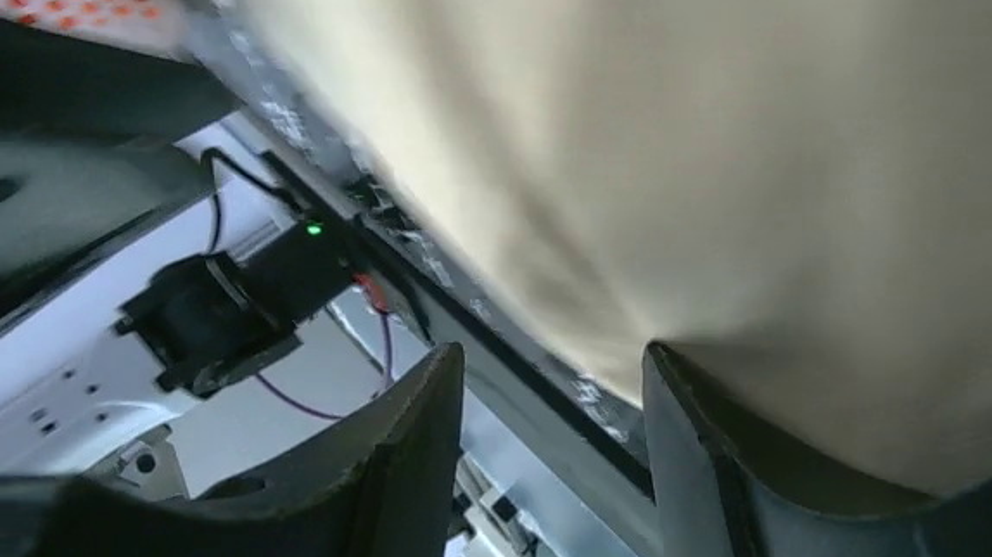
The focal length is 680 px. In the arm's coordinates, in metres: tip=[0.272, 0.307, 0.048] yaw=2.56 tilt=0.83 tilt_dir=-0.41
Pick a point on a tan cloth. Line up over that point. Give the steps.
Tan cloth: at (747, 102)
Where the gripper would land: (628, 288)
Gap right in the picture ≈ 0.012 m
Gap up in the picture ≈ 0.063 m
Picture right, in the arm's axes = (cos(yaw), sin(yaw)) = (cos(2.56), sin(2.56)) = (-0.836, 0.549)
Picture up, in the arm's axes = (-sin(yaw), cos(yaw)) = (-0.549, -0.836)
Move = gap right * picture right + gap up * picture up = 0.012 * (-0.836, 0.549) + 0.063 * (-0.549, -0.836) = (-0.045, -0.046) m
New position = tip + move = (0.272, 0.307) + (-0.045, -0.046) = (0.227, 0.261) m
Distance to move = sqrt((-0.045)^2 + (-0.046)^2) = 0.064 m
Lined up already (within 0.02 m)? 0.064 >= 0.02, so no
